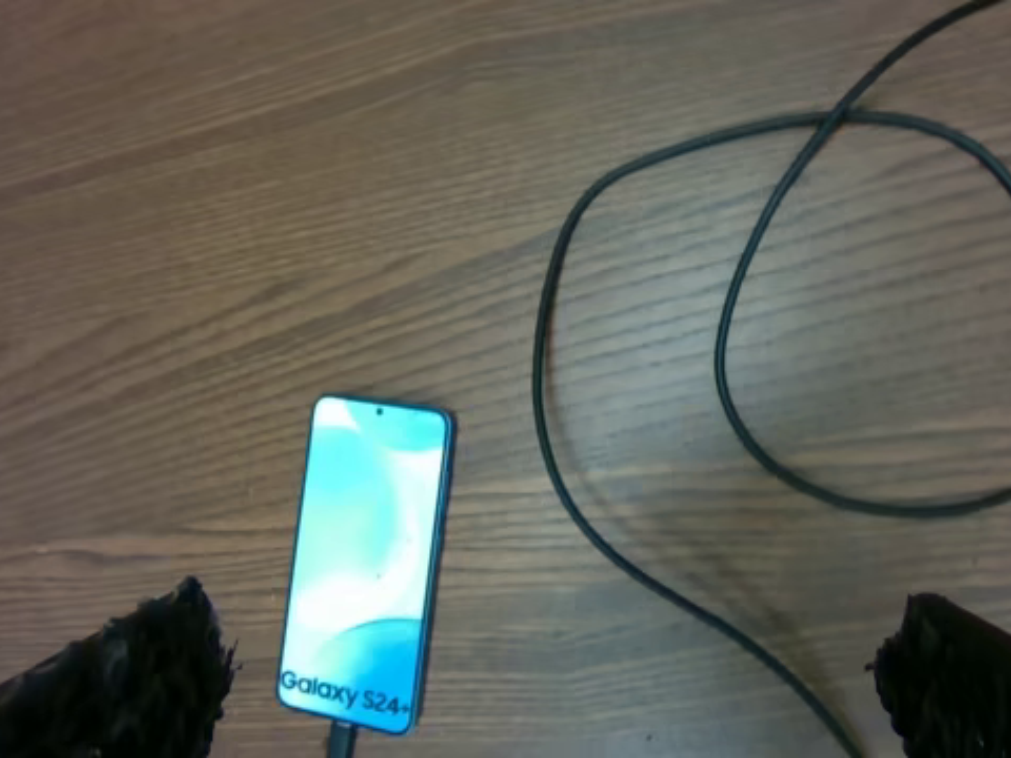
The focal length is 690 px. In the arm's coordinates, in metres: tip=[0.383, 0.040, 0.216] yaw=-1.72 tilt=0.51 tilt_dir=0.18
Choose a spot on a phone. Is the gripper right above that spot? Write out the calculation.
Phone: at (380, 441)
Going straight down, the gripper lands at: (656, 475)
Error right in the image ≈ -0.134 m
Error up in the image ≈ 0.014 m
Image right, in the arm's axes = (cos(yaw), sin(yaw)) = (cos(-1.72), sin(-1.72)) = (-0.149, -0.989)
Image up, in the arm's axes = (-sin(yaw), cos(yaw)) = (0.989, -0.149)
Move = error right × image right + error up × image up = -0.134 × (-0.149, -0.989) + 0.014 × (0.989, -0.149) = (0.034, 0.130) m
Target = tip + move = (0.383, 0.040) + (0.034, 0.130) = (0.417, 0.170) m
Length of the move = √(0.034² + 0.130²) = 0.134 m
Lined up (within 0.02 m)? 0.134 ≥ 0.02, so no
